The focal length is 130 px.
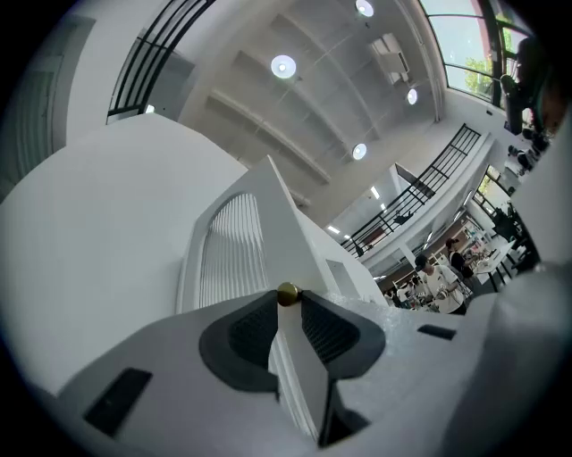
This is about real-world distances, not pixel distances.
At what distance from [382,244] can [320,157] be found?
392.7 centimetres

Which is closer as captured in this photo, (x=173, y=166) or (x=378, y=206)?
(x=173, y=166)

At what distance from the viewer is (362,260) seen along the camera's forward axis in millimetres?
4037

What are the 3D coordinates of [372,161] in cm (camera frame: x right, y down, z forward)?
(361.4, -281.8, 491.9)

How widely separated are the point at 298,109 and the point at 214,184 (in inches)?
165.28

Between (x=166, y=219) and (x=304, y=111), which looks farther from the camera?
(x=304, y=111)

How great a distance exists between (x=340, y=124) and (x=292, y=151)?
201.9 cm

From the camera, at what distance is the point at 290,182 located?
557.7 centimetres

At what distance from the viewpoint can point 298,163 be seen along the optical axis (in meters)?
4.975

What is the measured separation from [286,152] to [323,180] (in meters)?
2.271

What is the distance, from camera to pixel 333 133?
4.225 metres

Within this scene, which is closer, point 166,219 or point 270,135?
point 166,219

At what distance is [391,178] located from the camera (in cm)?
494.9

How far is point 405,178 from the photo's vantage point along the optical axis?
4.475 meters

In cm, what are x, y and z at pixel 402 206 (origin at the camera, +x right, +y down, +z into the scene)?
(414.5, -71.5, 399.6)

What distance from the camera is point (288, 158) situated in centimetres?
469.1

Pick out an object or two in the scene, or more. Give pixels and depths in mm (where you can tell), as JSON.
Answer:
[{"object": "small brass knob", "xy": [286, 294], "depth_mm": 107}, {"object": "white cabinet door", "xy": [228, 260]}]

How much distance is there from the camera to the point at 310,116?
3.634 m
